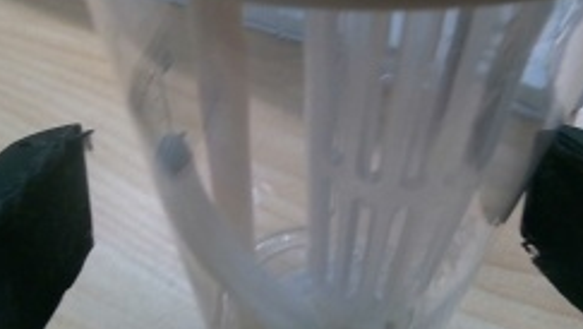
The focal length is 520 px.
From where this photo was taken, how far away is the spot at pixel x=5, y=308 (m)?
about 0.069 m
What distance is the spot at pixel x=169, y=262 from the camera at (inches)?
about 7.4 in
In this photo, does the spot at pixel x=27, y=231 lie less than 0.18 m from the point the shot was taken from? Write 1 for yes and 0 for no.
1
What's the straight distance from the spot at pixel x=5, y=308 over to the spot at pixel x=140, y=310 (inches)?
about 4.4 in
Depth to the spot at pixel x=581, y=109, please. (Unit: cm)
about 23.3 cm
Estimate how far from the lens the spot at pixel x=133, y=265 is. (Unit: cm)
about 18.7 cm
